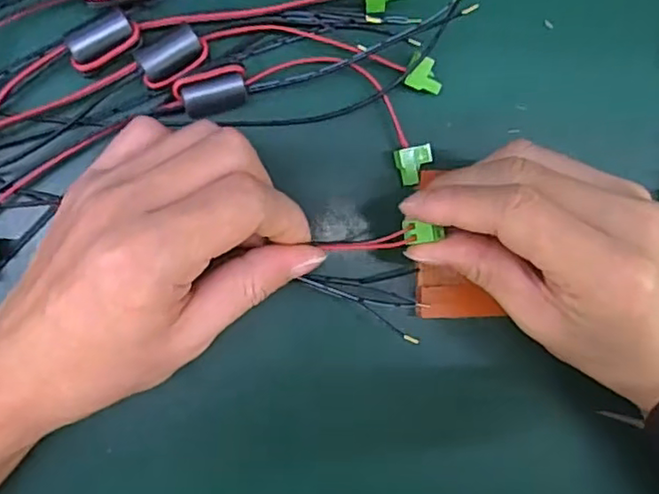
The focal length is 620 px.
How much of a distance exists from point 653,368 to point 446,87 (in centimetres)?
16.0

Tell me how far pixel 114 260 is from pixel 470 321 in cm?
18.2

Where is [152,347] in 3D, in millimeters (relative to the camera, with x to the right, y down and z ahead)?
(-66, 38, 236)

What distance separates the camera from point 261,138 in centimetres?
29.9

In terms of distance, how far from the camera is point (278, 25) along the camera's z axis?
295mm

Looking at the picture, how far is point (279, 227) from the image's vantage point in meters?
0.245

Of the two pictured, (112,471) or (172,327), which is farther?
(112,471)

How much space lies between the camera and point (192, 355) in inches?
10.00

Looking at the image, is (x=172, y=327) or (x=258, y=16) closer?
(x=172, y=327)

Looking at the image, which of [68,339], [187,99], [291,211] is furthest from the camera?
[187,99]

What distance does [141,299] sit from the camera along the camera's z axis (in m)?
0.214

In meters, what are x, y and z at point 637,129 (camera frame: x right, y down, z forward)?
(0.167, -0.064, 0.335)

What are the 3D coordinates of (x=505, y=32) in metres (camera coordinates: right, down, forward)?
(0.090, -0.111, 0.320)

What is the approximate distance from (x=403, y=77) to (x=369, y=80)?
16mm

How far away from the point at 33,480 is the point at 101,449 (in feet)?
0.099

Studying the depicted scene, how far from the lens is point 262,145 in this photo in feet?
0.986

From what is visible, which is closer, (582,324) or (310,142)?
(582,324)

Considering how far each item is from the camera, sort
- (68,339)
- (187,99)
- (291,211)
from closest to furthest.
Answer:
(68,339), (291,211), (187,99)

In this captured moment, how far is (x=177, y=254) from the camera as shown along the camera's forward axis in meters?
0.215

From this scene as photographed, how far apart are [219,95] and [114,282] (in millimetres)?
112

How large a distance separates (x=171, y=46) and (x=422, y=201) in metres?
0.132

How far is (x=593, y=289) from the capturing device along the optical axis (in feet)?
0.738

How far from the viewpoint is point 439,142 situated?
0.313m
